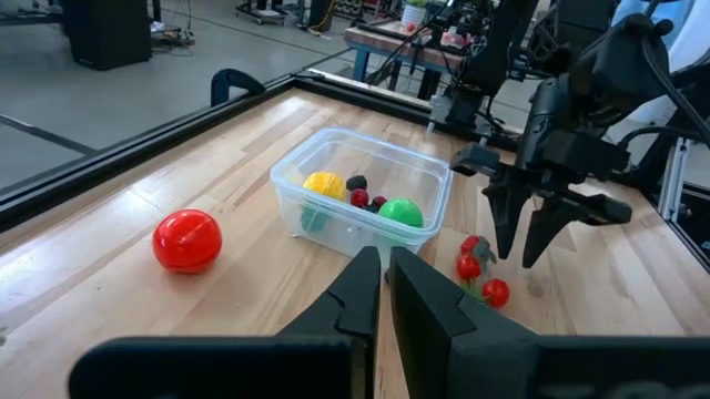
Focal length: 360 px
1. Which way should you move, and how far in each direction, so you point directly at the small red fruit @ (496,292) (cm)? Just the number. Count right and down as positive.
[12.0, 13.9]
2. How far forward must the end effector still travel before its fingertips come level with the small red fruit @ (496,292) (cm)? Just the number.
19.3
